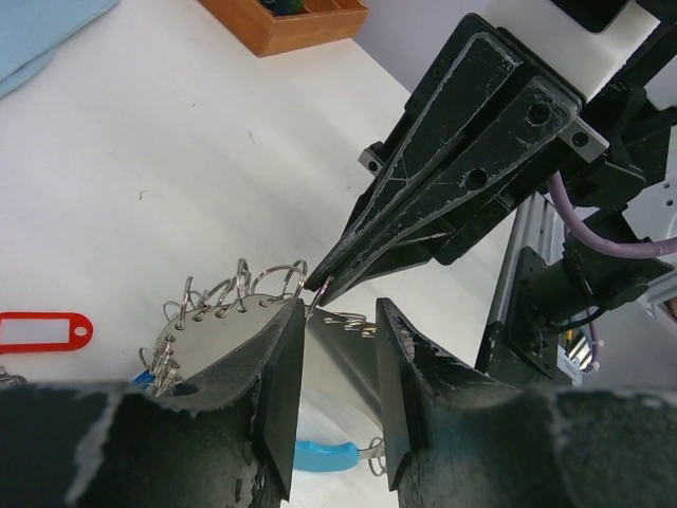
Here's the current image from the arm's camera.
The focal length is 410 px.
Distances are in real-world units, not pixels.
From point (273, 160), how far is point (274, 213)?
approx 6.7 centimeters
Looking at this photo, what's the depth of point (454, 227)?
The camera is 20.1 centimeters from point (454, 227).
Where along the depth axis is point (195, 247), counting from the camera?
Roughly 29.8 centimeters from the viewpoint.
Compare the depth of point (222, 94) and point (355, 441); which is closer to the camera?
Point (355, 441) is nearer the lens.
What distance separates point (273, 160) from the camera?
Approximately 39.8 centimeters.
Depth of point (274, 213) from the viewer?
Estimated at 35.9 centimeters.
Distance, point (252, 93) to point (222, 94)?
The distance is about 3.9 centimeters.
